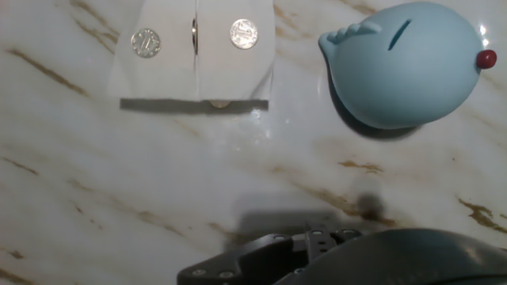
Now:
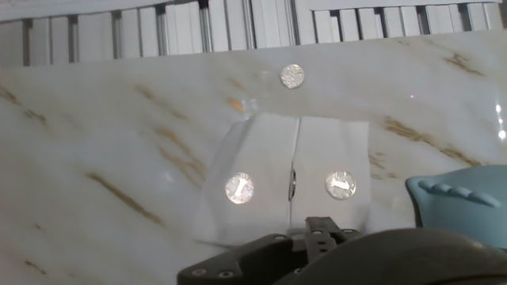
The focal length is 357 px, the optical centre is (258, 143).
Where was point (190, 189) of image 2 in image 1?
[110, 59]
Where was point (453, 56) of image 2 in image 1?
out of view
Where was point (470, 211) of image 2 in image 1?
[359, 44]
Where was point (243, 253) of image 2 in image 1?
on the gripper
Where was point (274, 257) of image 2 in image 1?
on the gripper
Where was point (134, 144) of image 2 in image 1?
[50, 18]
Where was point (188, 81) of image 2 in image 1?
out of view
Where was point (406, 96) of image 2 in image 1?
out of view
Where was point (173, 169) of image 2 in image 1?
[91, 41]
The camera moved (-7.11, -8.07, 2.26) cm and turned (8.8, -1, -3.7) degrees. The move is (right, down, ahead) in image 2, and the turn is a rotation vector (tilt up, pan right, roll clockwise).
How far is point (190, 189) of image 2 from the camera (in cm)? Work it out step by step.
Match in image 1: (110, 59)
Lens distortion: small
Without the rotation = (110, 59) rotated by (-8.8, 1, 3.7) degrees = (125, 107)
Shift in y = 107 - 189 = -82 px
Pixels from centre = 107 - 143 = -36 px
Depth = (focal length * move down - pixels from centre * move ahead) / shift = (357 * (-8.07) - (-36) * 2.26) / (-82) = (-2880.99 - (-81.36)) / (-82) = -2799.63 / (-82) = 34.1 cm
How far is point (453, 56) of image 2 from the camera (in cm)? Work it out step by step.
Match in image 1: out of view, so can't triangulate
Estimated depth ≈ 37.0 cm
